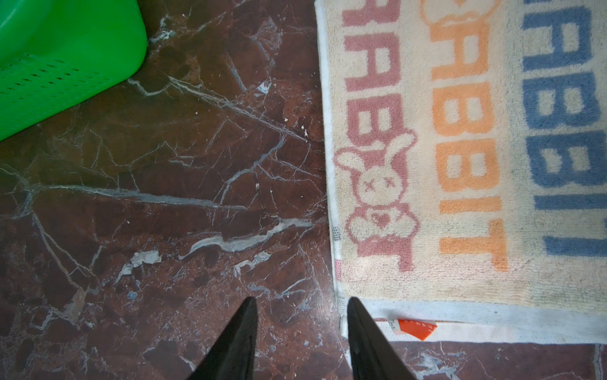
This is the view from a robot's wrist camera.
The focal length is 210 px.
### Relative to the gripper, where exactly is the green basket at (x=49, y=66): left/right, above/below, ahead/behind? (in metres) Roughly is fine.
left by 0.17, up by 0.09 and forward by 0.11

